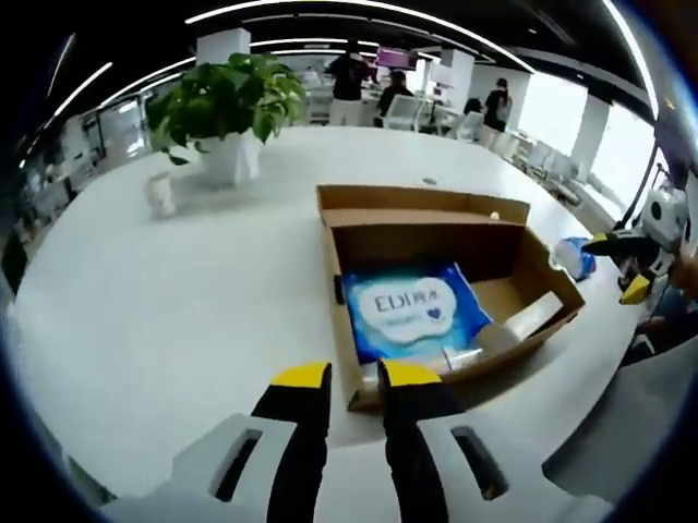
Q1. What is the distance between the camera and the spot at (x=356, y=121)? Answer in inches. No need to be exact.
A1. around 99 in

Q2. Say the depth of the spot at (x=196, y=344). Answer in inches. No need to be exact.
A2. around 8 in

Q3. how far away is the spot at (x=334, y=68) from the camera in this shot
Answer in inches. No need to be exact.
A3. around 80 in

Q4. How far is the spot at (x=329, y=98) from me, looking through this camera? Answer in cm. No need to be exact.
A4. around 241 cm

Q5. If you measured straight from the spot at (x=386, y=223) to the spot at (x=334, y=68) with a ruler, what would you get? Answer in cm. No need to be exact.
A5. around 290 cm

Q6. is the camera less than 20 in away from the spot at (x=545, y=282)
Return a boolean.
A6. true

